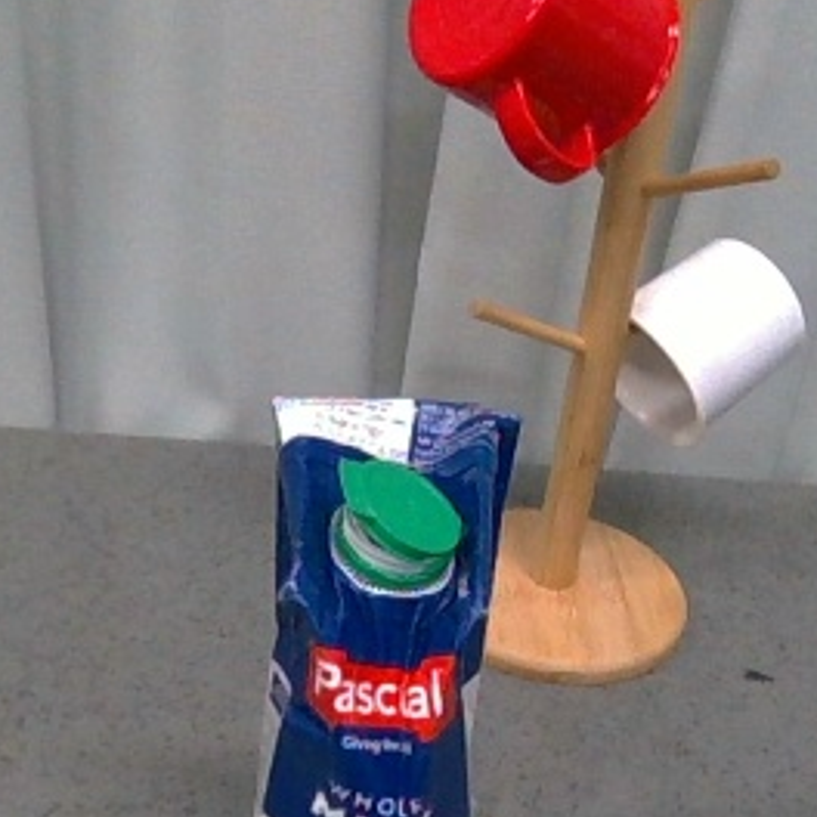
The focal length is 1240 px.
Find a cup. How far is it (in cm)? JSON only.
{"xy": [716, 320], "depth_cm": 51.9}
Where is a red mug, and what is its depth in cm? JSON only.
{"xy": [549, 26], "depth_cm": 39.8}
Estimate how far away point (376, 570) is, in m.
0.29
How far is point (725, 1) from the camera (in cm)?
57.2
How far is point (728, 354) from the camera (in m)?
0.52
